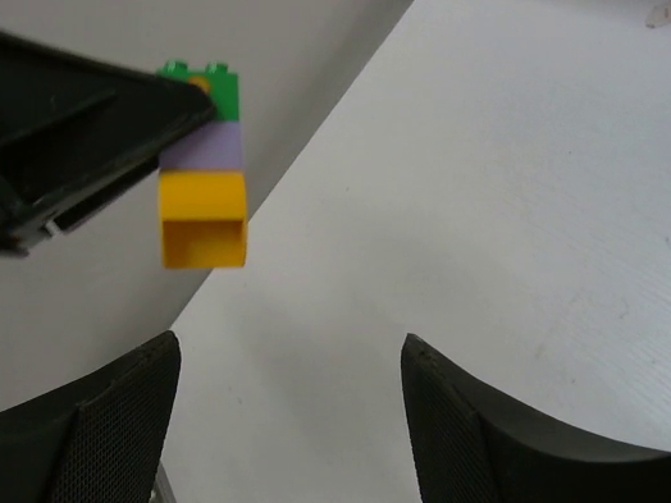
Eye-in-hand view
Ignore everything else; how wide is the purple lego @ <211, 147>? Reply in plain English. I'd put it at 1.6 cm.
Ignore everything else; how wide is the yellow lego @ <202, 205>? Reply in plain English. I'd put it at 3.1 cm.
Please estimate the real-world length of the purple lego @ <211, 147>, taking its longest visible dimension. Reply in plain English. I'd say 2.8 cm.
